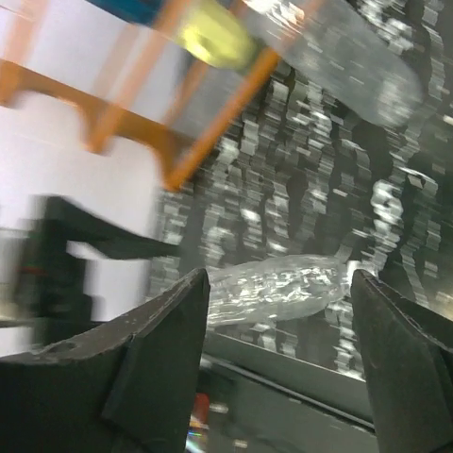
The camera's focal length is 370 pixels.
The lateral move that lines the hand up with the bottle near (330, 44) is 0.041 meters to the right.
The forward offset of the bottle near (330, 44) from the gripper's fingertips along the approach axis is 0.211 meters.
